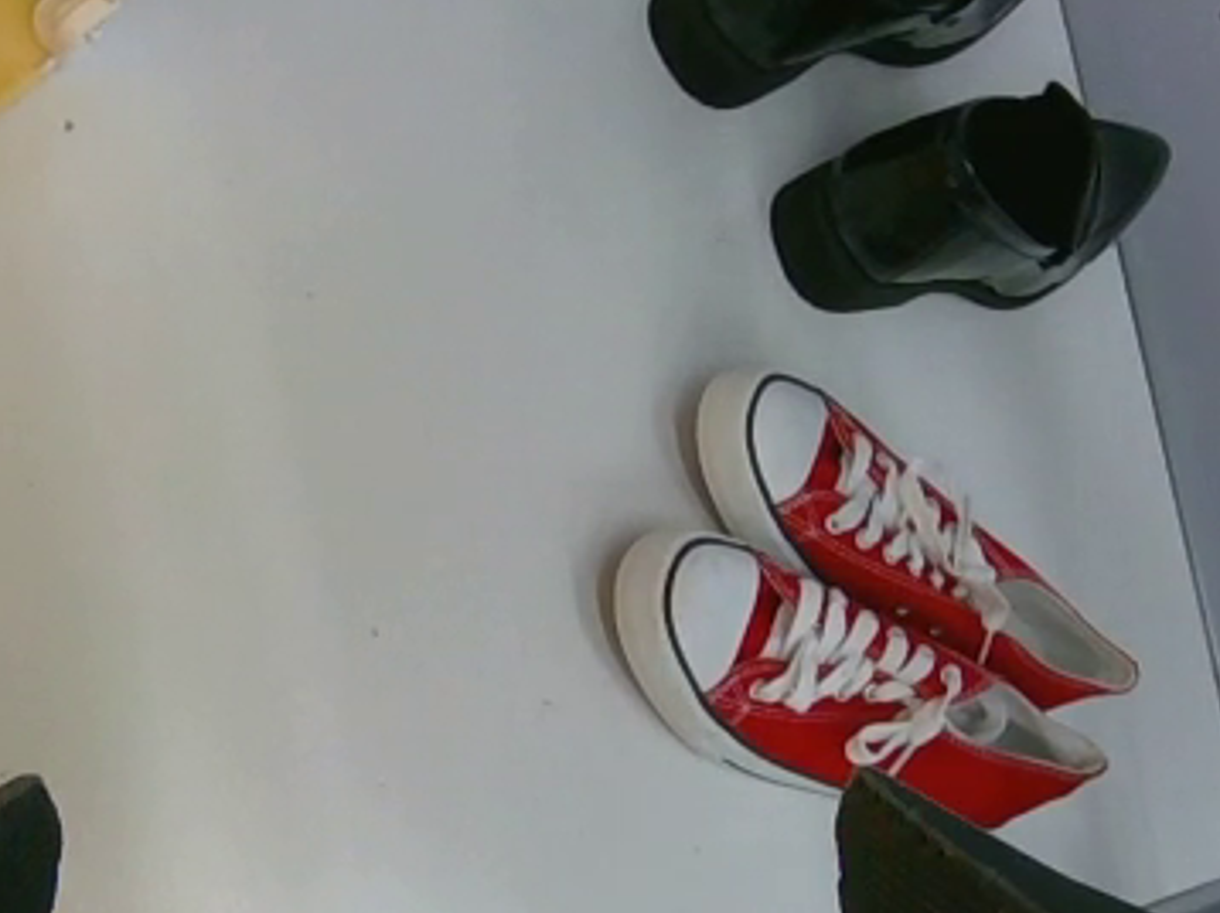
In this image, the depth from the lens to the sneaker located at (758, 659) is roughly 56.8 cm.
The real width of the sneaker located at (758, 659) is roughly 8.1 cm.
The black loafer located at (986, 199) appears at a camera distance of 60.2 cm.
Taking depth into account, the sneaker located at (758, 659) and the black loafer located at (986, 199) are 23.9 cm apart.
